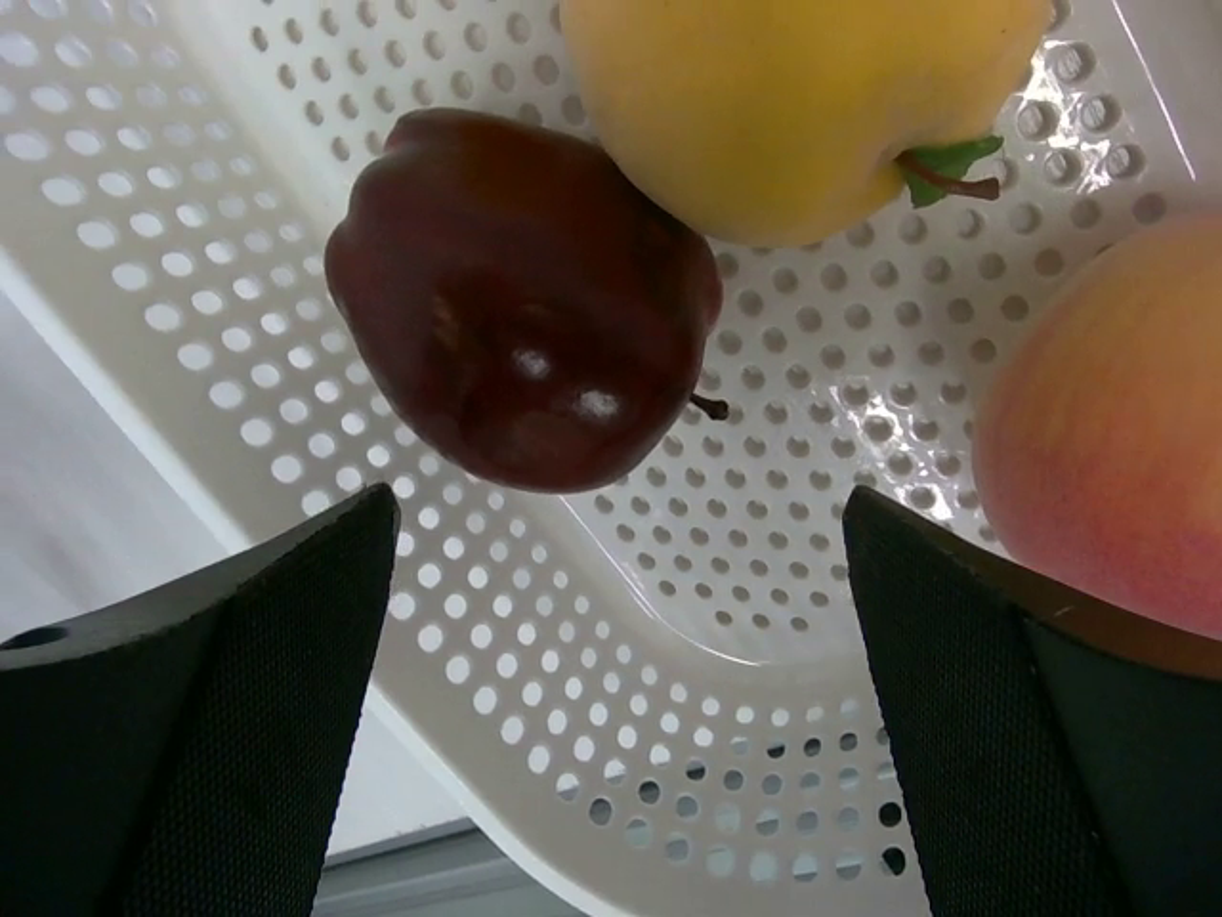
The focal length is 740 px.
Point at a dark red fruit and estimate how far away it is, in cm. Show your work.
Pixel: (527, 306)
Opposite edges: (367, 169), (666, 429)
Apparent size = sqrt((666 - 367)^2 + (429 - 169)^2) = 396 px
Actual size: about 8.4 cm
Distance from the camera = focal length * actual size / apparent size = 740 * 8.4 / 396 = 15.7 cm
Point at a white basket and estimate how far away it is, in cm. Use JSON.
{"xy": [625, 667], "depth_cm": 25.7}
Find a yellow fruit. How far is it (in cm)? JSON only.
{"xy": [760, 115], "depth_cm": 12.0}
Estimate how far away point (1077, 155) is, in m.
0.18
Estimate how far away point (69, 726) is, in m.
0.06
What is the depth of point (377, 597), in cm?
12.8
